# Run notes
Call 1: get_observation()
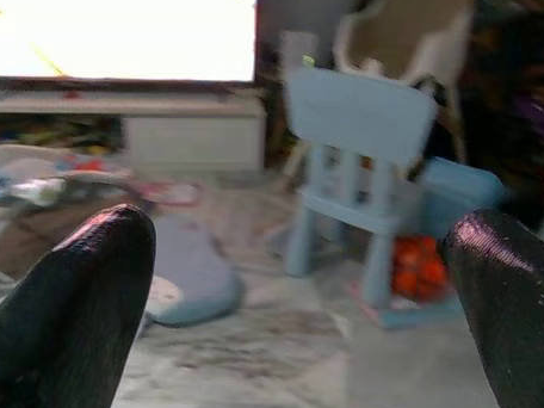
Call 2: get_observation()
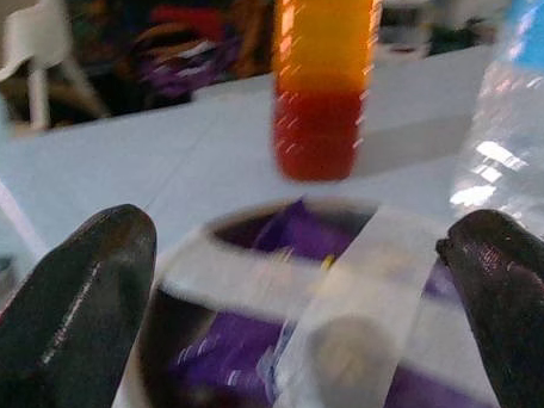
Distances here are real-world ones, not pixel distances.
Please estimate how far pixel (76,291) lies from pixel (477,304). 7 cm.
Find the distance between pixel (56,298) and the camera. 6 cm.
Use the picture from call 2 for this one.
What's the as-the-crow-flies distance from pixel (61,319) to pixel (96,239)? 2 cm.
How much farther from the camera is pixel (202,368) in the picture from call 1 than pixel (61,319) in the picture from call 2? 106 cm.
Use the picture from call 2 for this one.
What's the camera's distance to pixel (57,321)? 6 cm.
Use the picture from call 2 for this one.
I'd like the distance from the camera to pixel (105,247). 8 cm.
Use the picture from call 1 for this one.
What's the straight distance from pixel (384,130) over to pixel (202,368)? 69 cm.
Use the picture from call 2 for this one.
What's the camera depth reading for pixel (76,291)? 7 cm.
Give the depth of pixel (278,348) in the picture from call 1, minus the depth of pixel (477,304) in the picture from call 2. 110 cm.
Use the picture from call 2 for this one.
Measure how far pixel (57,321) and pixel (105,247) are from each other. 2 cm.
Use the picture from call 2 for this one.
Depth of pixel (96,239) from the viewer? 8 cm.
